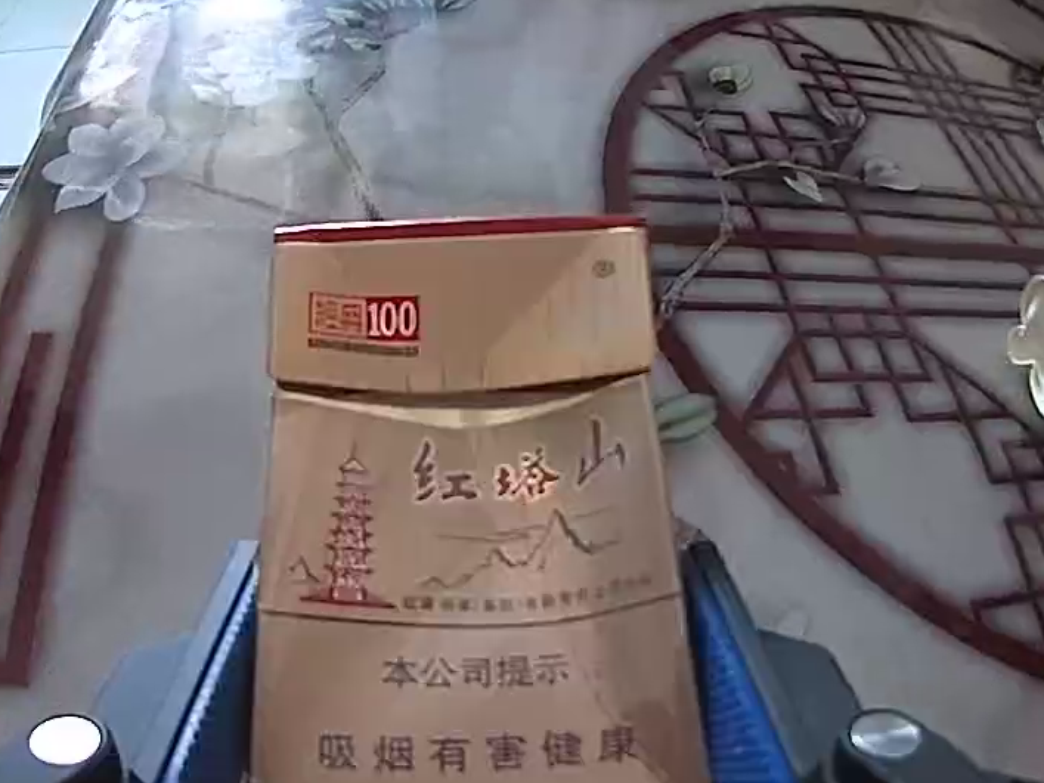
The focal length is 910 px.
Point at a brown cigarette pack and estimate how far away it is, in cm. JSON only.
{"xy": [473, 649], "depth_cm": 10.3}
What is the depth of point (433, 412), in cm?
11.8
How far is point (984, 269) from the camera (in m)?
0.35
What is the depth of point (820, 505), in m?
0.27
